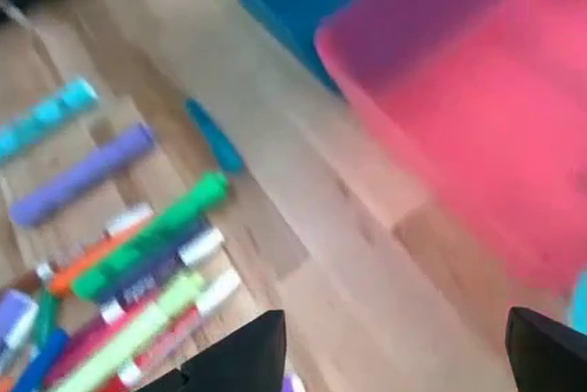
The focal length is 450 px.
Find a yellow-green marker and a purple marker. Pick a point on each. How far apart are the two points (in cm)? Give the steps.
Yellow-green marker: at (100, 366), depth ≈ 26.3 cm
Purple marker: at (116, 154), depth ≈ 33.1 cm
Offset in the image plane ≈ 14.2 cm
Depth offset = 33.1 − 26.3 = 6.8 cm
Total distance = √(offset in the image plane² + depth offset²) = √(14.2² + 6.8²) = 15.7 cm
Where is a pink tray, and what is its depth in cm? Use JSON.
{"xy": [560, 108], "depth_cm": 26.1}
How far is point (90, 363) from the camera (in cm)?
26.3
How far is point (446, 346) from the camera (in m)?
0.228
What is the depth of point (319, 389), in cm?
23.7
